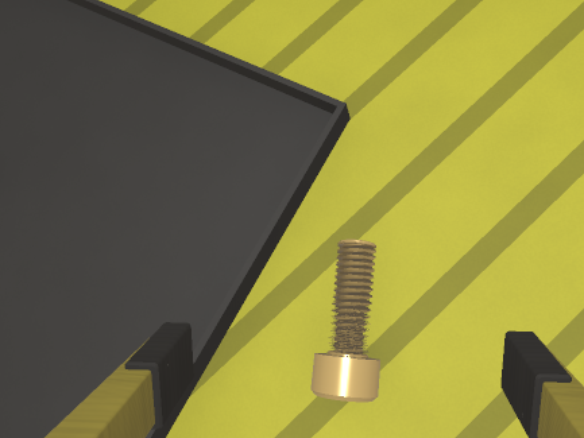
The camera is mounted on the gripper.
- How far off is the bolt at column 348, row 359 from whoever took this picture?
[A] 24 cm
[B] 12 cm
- [B] 12 cm
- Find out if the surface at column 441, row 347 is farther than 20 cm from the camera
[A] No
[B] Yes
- [A] No
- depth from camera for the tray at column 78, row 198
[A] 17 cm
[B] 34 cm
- [A] 17 cm
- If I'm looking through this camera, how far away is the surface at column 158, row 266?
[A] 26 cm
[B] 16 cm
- [B] 16 cm
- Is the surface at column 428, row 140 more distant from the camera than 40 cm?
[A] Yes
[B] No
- [B] No
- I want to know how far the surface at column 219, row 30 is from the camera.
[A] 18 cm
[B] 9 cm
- [A] 18 cm
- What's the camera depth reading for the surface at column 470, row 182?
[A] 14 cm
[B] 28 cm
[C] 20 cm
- [A] 14 cm
